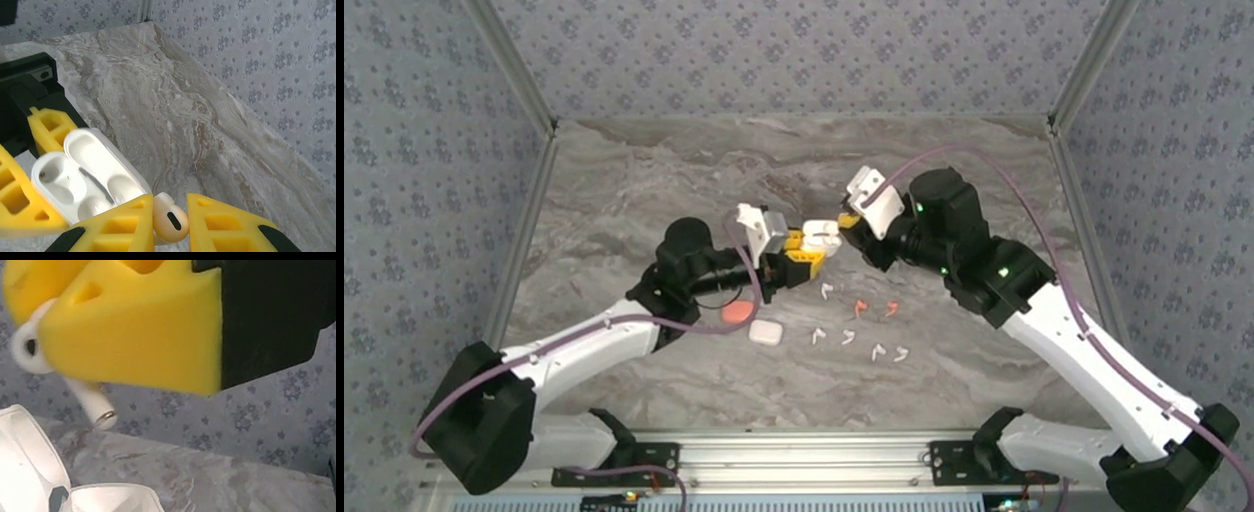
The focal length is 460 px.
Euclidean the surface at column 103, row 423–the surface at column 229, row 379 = 0.030 m
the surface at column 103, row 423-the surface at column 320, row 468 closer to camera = the surface at column 103, row 423
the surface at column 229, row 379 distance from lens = 0.105 m
